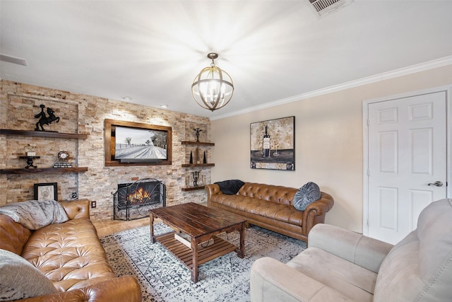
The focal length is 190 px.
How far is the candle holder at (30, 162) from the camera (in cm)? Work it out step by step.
Endpoints: (18, 157), (40, 157)
Real span ≈ 36.8 cm
Apparent span = 40 - 18 = 22 px
Depth = focal length * real span / apparent span = 190 * 36.8 / 22 = 317.8 cm
